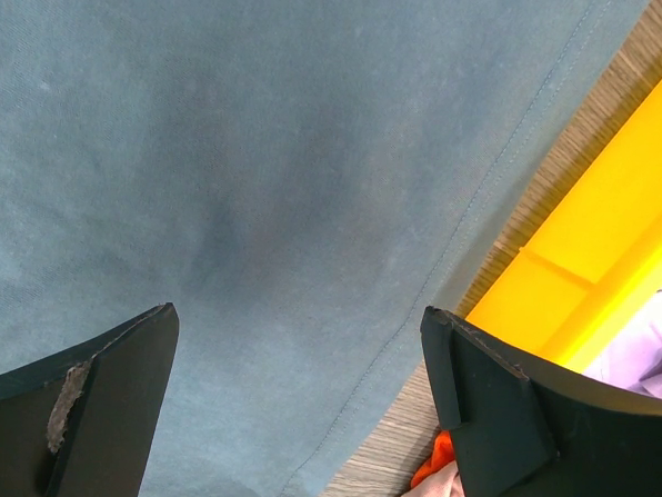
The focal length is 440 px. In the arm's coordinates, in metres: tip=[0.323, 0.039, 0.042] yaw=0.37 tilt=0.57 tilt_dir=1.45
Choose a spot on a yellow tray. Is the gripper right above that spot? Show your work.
Yellow tray: pixel (587, 271)
Where the gripper would land: (281, 287)
Gap right in the picture: about 0.105 m
Gap up in the picture: about 0.012 m
Picture right, in the arm's axes = (cos(yaw), sin(yaw)) = (cos(0.37), sin(0.37)) = (0.932, 0.362)
Picture up, in the arm's axes = (-sin(yaw), cos(yaw)) = (-0.362, 0.932)
Move = gap right * picture right + gap up * picture up = 0.105 * (0.932, 0.362) + 0.012 * (-0.362, 0.932) = (0.094, 0.049) m
Target = tip + move = (0.323, 0.039) + (0.094, 0.049) = (0.417, 0.088) m
Distance to move = sqrt(0.094^2 + 0.049^2) = 0.106 m
Lined up (within 0.02 m)? 0.106 >= 0.02, so no
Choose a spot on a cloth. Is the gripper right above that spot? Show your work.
Cloth: pixel (302, 172)
Where the gripper would land: (281, 287)
Gap right in the picture: about 0.008 m
Gap up in the picture: about 0.045 m
Picture right, in the arm's axes = (cos(yaw), sin(yaw)) = (cos(0.37), sin(0.37)) = (0.932, 0.362)
Picture up, in the arm's axes = (-sin(yaw), cos(yaw)) = (-0.362, 0.932)
Move = gap right * picture right + gap up * picture up = 0.008 * (0.932, 0.362) + 0.045 * (-0.362, 0.932) = (-0.009, 0.045) m
Target = tip + move = (0.323, 0.039) + (-0.009, 0.045) = (0.314, 0.084) m
Distance to move = sqrt((-0.009)^2 + 0.045^2) = 0.046 m
Lined up (within 0.02 m)? 0.046 >= 0.02, so no
